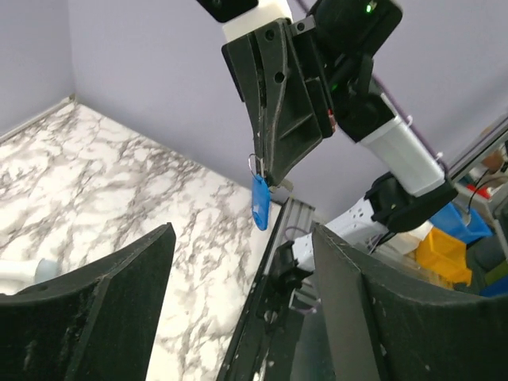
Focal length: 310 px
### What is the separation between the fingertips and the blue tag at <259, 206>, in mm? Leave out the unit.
74

